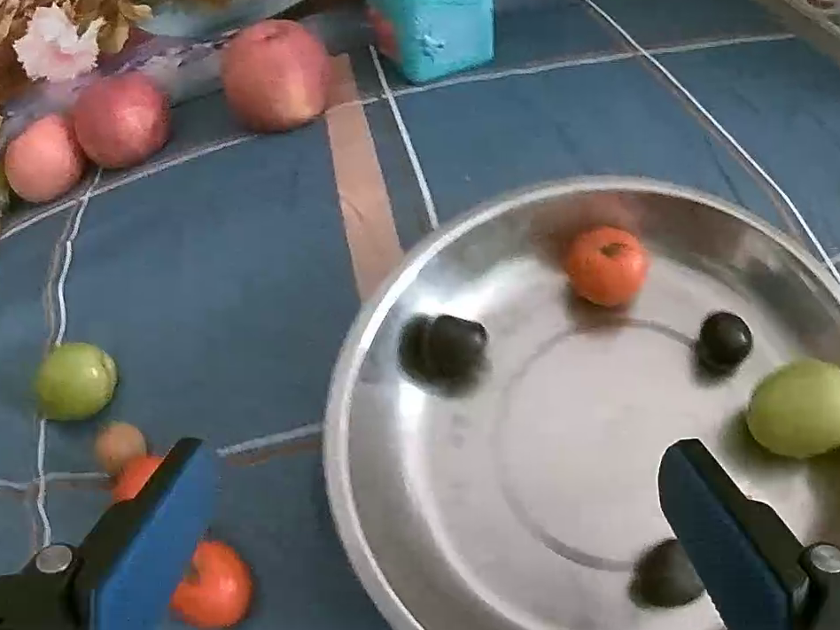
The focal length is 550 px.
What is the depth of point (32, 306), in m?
0.282
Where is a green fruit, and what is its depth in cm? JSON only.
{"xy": [805, 409], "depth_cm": 17.0}
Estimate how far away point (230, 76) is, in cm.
31.7
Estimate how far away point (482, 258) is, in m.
0.245
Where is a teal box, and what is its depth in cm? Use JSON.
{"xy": [435, 15], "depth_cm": 32.3}
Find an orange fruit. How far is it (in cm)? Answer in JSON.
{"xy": [605, 265], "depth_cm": 22.6}
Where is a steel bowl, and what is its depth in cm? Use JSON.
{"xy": [404, 569], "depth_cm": 16.7}
